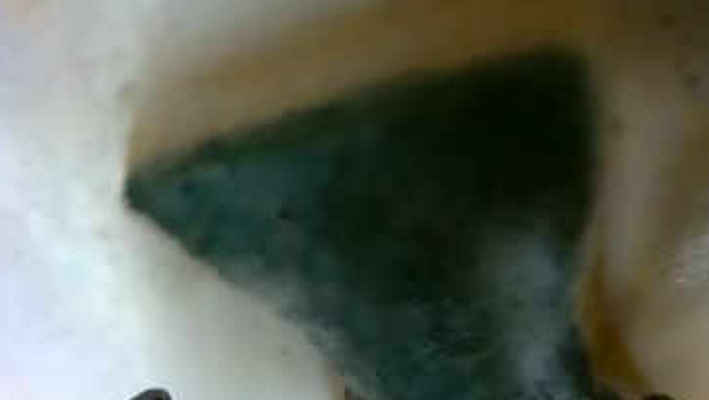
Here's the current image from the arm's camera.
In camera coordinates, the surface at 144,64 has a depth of 91 mm.
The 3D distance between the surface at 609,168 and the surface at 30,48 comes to 82 mm.
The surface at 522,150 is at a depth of 79 mm.
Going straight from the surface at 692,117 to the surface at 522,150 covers 24 mm.
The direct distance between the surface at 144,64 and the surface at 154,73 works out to 2 mm.
